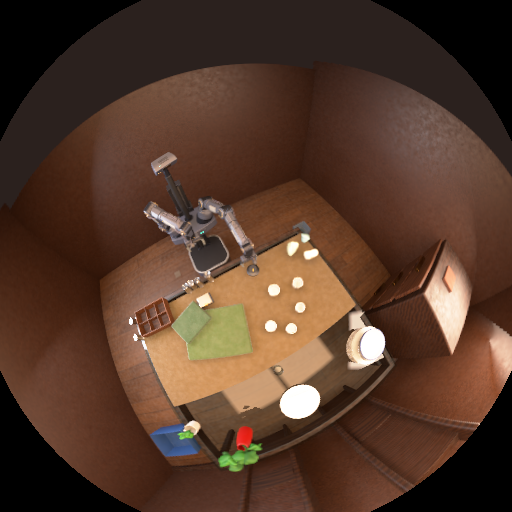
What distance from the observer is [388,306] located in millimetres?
1177

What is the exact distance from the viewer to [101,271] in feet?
6.99

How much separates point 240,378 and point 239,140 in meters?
2.61

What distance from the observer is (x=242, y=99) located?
1390 millimetres

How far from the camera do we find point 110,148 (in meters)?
1.04

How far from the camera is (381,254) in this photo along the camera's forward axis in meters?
2.16

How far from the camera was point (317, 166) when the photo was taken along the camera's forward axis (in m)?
2.53

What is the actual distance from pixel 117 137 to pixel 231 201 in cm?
205.4

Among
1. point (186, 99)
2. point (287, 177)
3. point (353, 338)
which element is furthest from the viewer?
point (287, 177)

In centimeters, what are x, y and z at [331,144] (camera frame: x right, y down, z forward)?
(114.1, -168.5, 198.7)

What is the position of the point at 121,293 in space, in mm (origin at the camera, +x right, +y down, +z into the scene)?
(-2210, 616, 2112)

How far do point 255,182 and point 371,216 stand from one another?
1.95 metres

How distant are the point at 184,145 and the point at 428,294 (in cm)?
276.5

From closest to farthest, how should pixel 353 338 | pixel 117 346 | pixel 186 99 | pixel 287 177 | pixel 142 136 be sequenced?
pixel 353 338, pixel 186 99, pixel 142 136, pixel 117 346, pixel 287 177

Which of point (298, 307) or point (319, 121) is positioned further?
point (319, 121)

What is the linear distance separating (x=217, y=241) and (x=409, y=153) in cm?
262.9

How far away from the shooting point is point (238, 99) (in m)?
1.37

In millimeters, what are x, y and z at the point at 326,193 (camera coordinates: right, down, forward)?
(1266, -1123, 2712)

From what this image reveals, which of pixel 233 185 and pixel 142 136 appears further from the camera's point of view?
pixel 233 185

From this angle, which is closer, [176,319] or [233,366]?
[233,366]

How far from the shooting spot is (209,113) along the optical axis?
54.52 inches

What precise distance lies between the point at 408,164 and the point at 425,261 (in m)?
1.08

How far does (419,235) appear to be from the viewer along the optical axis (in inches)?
54.87
